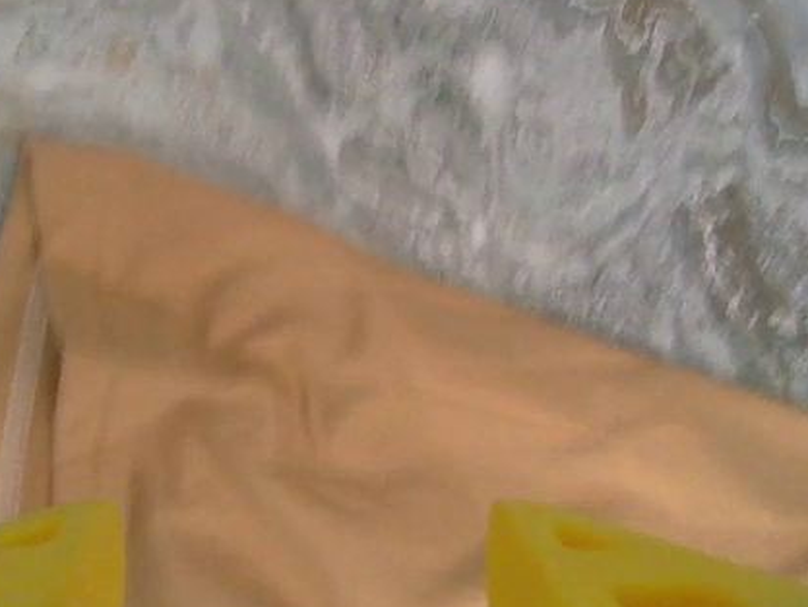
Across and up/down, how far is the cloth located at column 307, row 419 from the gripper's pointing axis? Right by 2 millimeters, down by 68 millimeters
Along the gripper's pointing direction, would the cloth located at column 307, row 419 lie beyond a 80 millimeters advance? Yes
